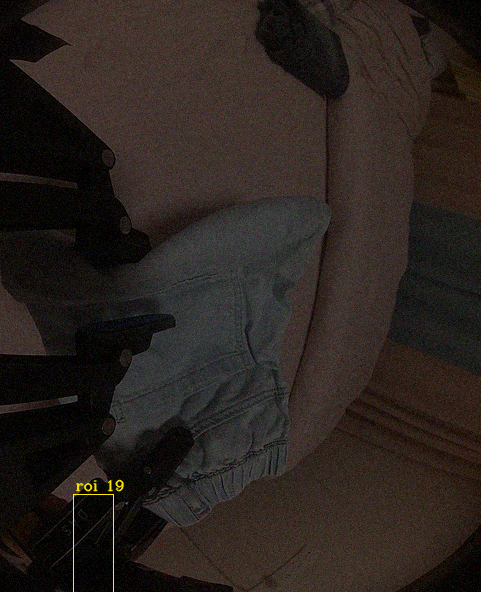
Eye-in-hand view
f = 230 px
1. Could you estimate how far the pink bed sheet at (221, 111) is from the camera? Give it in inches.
8.1 inches
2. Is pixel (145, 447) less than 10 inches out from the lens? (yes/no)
yes
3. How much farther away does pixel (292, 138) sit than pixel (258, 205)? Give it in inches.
6.9 inches
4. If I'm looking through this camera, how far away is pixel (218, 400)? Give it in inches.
6.0 inches
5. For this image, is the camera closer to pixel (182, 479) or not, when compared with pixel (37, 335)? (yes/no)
yes
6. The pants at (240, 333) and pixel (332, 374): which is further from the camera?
pixel (332, 374)
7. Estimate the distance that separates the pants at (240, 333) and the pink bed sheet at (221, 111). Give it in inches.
9.8 inches
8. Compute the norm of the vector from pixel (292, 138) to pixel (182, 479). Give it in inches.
17.4 inches
